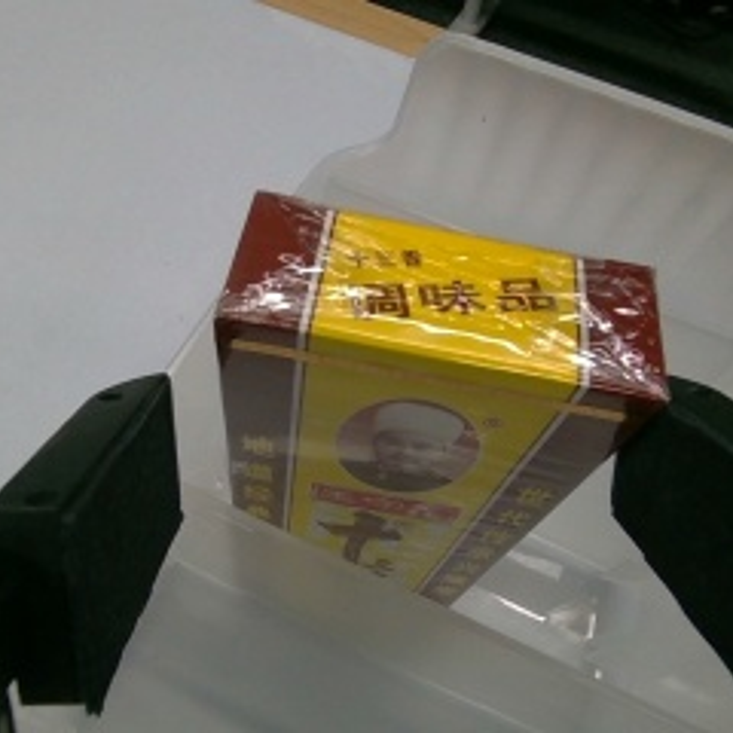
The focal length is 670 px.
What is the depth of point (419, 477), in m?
0.121
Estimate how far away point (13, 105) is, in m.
0.287
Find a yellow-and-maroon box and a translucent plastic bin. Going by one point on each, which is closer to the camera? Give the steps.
Yellow-and-maroon box: at (444, 371), depth ≈ 9.6 cm
Translucent plastic bin: at (529, 157), depth ≈ 20.5 cm
Depths: 9.6 < 20.5
Closer: yellow-and-maroon box
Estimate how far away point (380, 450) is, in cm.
11.5
